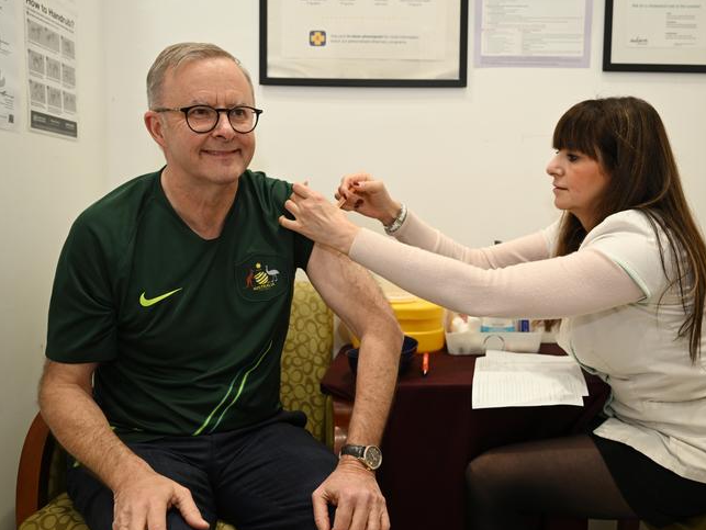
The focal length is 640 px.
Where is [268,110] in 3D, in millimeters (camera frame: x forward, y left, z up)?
(2167, 286, 524)

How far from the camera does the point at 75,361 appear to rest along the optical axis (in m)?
1.35

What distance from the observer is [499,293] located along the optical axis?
1.39 meters

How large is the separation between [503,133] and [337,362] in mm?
978

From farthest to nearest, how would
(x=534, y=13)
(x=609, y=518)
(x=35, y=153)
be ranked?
(x=534, y=13), (x=35, y=153), (x=609, y=518)

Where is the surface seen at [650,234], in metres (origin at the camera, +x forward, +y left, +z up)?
(1.35, -0.63, 0.06)

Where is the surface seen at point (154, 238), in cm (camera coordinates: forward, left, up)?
(142, 44, 6)

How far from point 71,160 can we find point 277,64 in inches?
28.3

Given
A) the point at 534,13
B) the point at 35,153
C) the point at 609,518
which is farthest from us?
the point at 534,13

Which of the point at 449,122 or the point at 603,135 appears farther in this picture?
the point at 449,122

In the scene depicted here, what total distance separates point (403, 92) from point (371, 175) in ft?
0.97

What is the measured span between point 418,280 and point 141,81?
4.30ft

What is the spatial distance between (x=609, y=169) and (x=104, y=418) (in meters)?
1.26

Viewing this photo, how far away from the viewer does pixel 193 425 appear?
143 centimetres

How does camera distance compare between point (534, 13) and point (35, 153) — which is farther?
point (534, 13)

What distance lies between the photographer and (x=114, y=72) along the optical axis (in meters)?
2.15

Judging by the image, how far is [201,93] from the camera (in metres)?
1.39

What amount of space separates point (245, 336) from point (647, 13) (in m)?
1.73

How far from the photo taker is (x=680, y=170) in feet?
7.28

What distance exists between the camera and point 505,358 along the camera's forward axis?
1.82 m

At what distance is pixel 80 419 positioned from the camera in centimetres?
130

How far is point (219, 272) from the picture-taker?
1.45m

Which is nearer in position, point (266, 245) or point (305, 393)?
point (266, 245)
